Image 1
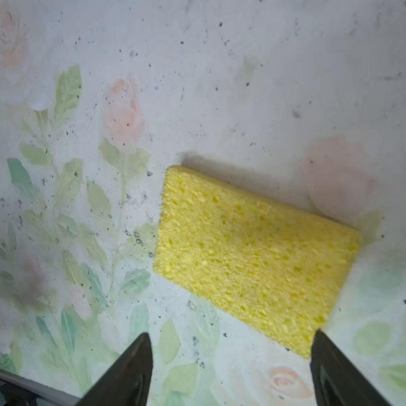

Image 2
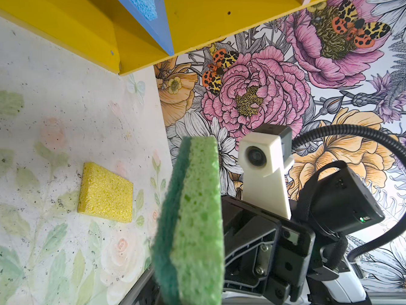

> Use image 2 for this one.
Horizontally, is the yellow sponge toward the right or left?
Left
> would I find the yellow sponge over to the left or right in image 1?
Right
